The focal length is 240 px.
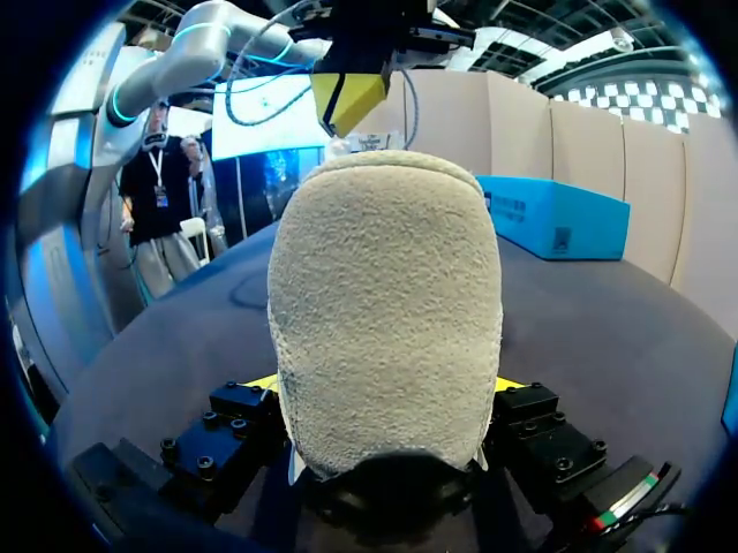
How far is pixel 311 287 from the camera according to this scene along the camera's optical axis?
6.0 centimetres

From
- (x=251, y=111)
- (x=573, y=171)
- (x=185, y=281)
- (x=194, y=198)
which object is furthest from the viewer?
(x=194, y=198)

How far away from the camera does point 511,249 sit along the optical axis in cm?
41.6

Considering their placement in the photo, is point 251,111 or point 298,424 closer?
point 298,424

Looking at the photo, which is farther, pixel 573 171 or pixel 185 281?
pixel 573 171

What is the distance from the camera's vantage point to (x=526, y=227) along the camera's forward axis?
0.408 meters

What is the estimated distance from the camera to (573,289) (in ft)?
0.841

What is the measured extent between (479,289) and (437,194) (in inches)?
1.08

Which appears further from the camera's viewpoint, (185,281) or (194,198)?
(194,198)

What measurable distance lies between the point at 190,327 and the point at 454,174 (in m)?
0.276

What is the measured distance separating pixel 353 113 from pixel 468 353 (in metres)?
0.126

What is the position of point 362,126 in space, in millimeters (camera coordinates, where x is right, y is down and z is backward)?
(-180, -1271, -1657)

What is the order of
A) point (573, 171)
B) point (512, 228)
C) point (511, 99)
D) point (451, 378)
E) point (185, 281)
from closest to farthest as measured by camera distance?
point (451, 378) → point (185, 281) → point (512, 228) → point (511, 99) → point (573, 171)

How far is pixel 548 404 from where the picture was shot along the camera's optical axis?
0.210 feet

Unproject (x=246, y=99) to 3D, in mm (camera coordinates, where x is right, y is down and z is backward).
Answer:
(-1008, -1339, -1162)

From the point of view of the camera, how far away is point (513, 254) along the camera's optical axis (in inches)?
15.57

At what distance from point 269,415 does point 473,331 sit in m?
0.076

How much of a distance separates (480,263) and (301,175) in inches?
85.49

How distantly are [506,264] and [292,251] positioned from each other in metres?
0.357

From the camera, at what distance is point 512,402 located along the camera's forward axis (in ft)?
0.223

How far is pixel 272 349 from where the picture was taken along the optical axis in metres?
0.176

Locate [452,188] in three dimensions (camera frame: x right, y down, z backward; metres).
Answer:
(0.018, -0.026, -0.060)

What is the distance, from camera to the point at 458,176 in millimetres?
63
